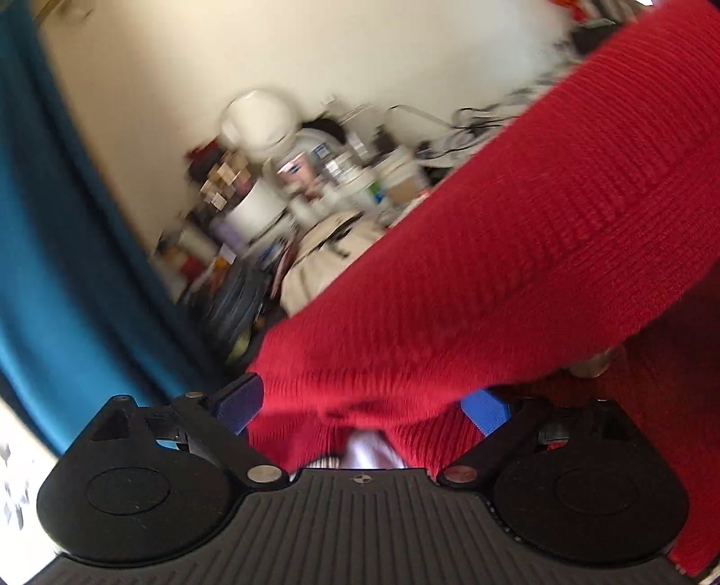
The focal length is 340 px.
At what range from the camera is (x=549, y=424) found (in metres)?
0.075

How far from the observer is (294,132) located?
2.495ft

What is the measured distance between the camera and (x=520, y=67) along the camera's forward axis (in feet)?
3.524

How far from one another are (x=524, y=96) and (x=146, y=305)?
3.541 feet

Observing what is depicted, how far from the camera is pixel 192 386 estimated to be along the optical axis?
1.198 ft

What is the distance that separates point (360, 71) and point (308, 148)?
0.351 m

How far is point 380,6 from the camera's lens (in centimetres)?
82.6

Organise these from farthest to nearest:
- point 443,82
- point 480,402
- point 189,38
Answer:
point 443,82
point 189,38
point 480,402

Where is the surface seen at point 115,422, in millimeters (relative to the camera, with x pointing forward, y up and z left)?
(70, -37, 71)

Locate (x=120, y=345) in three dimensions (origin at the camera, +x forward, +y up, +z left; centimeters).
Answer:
(29.2, -5.8, 26.8)

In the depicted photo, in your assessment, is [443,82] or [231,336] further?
[443,82]

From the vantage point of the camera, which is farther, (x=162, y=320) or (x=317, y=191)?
(x=317, y=191)

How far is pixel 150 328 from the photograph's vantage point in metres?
0.343

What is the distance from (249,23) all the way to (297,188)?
57.7 cm

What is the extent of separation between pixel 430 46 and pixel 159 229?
1.076 meters

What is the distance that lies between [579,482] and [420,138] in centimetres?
113.0

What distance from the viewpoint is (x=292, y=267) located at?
0.542m

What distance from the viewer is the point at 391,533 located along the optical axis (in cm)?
4.3

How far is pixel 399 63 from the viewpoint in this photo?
91.1 centimetres

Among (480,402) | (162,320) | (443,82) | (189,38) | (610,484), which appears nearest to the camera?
(610,484)

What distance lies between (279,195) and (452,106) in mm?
735

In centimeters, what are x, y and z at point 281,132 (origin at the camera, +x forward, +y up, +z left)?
(73.7, 39.7, 20.2)

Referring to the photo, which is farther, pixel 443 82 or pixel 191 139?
pixel 443 82
